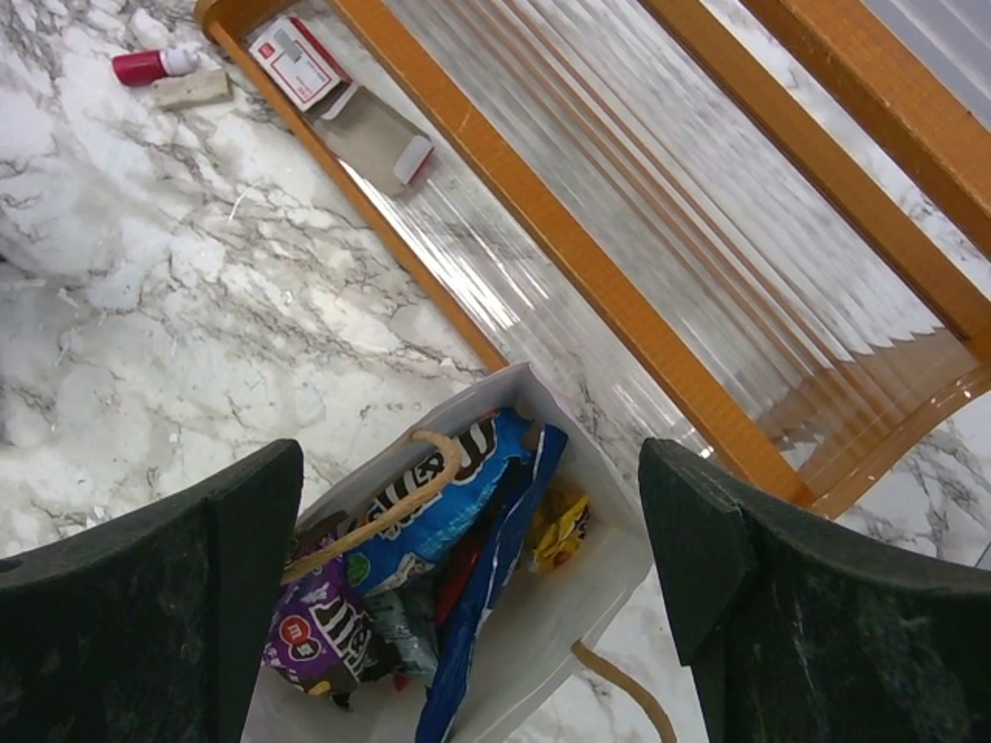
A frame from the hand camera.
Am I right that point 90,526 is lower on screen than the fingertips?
yes
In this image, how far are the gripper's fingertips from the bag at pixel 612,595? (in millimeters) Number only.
113
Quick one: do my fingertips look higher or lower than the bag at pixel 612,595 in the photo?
higher
